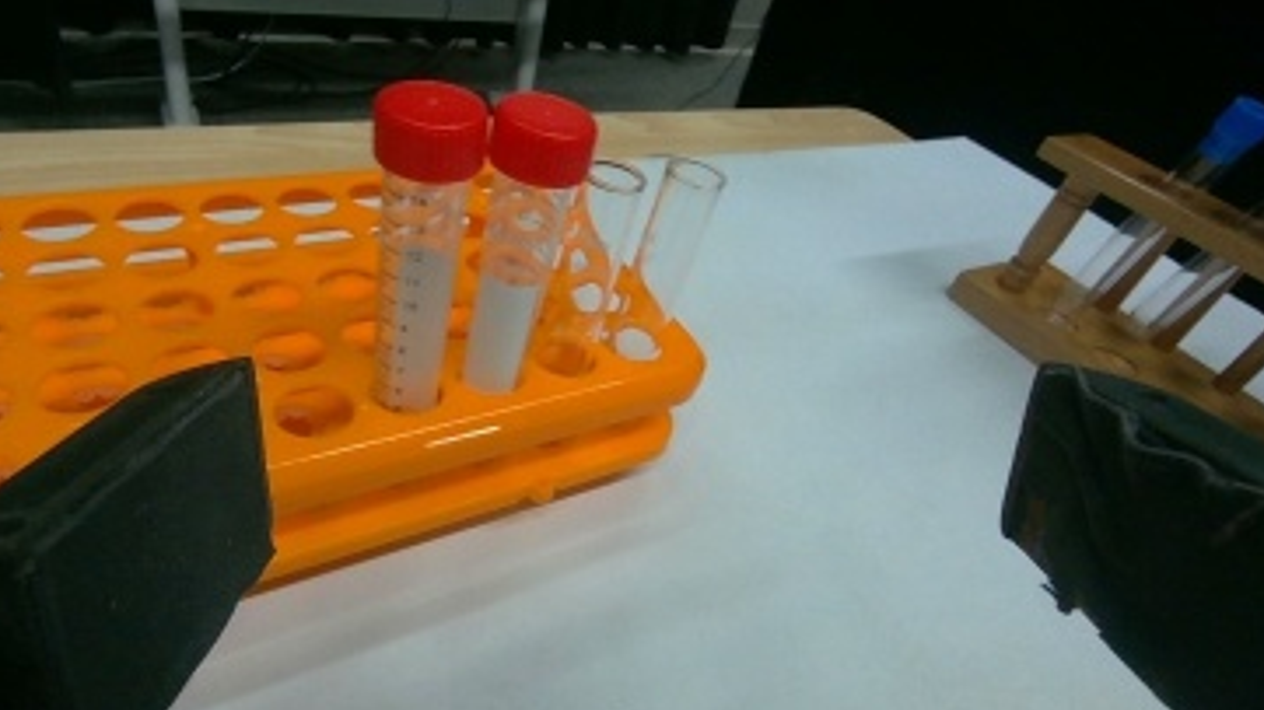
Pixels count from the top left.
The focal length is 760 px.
- To put the blue cap @ x=1248, y=124 dead centre, is aiming the camera a bit more to the left the correct fix?
= no
- If the blue cap @ x=1248, y=124 started tipping sideways toward the red cap @ x=425, y=110, which side of the blue cap @ x=1248, y=124, left or right as the camera sees it, would need a brace?
= left
- Suppose the robot wants the red cap @ x=425, y=110 dead centre in its view. Should it rotate the camera left or right?
= left
